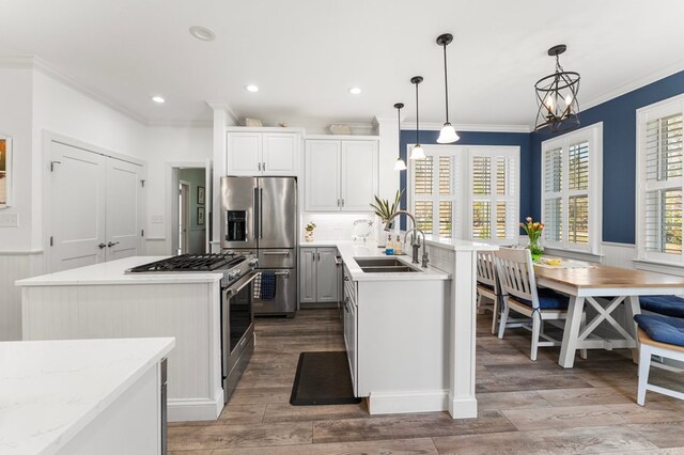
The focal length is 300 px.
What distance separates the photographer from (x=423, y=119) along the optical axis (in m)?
4.50

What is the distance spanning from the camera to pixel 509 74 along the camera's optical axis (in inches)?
123

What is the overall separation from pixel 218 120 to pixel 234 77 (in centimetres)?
90

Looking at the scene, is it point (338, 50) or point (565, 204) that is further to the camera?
point (565, 204)

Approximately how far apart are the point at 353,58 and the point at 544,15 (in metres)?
1.52

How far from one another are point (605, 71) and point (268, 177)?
392 centimetres

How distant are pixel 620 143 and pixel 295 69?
12.6 feet

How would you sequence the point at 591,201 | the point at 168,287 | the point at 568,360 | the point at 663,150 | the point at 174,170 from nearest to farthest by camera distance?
the point at 168,287 < the point at 568,360 < the point at 663,150 < the point at 591,201 < the point at 174,170

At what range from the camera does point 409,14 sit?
2.19 meters

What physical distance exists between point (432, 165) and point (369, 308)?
136 inches

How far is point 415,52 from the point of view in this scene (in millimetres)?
2693

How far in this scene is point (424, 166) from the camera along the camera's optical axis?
4750mm

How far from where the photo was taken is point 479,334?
322 cm

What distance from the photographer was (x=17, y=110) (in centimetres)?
278

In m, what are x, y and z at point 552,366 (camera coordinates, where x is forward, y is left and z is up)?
(2.52, -1.78, -1.18)

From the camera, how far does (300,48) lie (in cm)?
263

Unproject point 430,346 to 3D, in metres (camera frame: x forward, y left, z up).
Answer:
(1.94, -0.58, -0.78)

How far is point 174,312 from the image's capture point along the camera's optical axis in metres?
1.82

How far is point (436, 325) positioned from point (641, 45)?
311 cm

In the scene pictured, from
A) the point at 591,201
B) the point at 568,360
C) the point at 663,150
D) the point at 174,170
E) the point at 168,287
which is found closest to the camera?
the point at 168,287

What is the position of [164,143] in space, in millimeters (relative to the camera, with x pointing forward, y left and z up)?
(4562, 2738, 1291)

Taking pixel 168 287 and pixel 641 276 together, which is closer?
pixel 168 287

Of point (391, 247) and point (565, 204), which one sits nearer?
point (391, 247)
